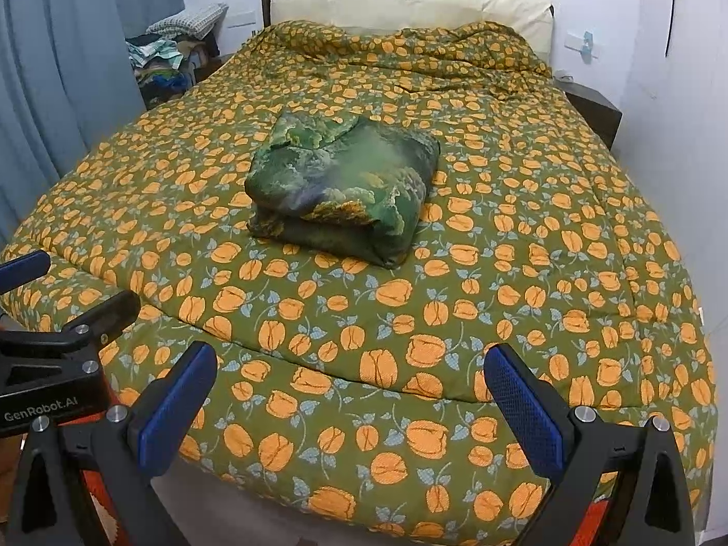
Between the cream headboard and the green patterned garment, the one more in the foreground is the green patterned garment.
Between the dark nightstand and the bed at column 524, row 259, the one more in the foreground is the bed.
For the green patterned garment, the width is 276 millimetres.
